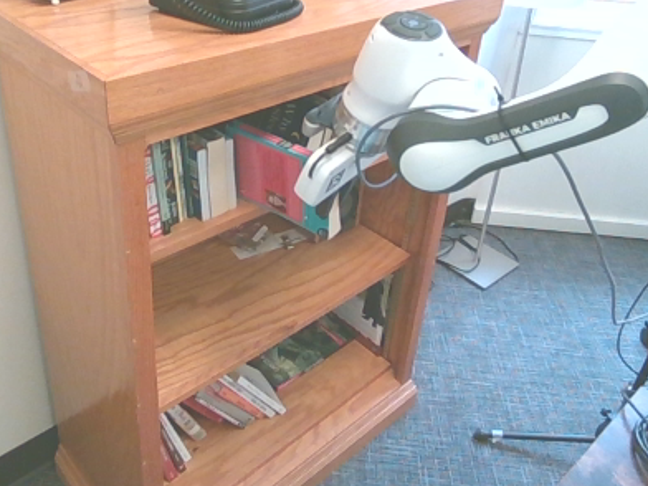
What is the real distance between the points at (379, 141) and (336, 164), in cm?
6.2
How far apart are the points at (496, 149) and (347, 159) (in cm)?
21.5
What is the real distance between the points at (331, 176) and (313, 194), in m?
0.04
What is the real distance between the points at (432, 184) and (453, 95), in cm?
10.3
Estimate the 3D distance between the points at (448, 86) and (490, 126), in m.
0.10
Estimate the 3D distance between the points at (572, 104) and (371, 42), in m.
0.23
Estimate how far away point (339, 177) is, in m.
0.87
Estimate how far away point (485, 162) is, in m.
0.69
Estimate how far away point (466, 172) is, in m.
0.70
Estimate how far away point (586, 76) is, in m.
0.62
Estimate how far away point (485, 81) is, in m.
0.76
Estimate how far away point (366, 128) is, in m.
0.82
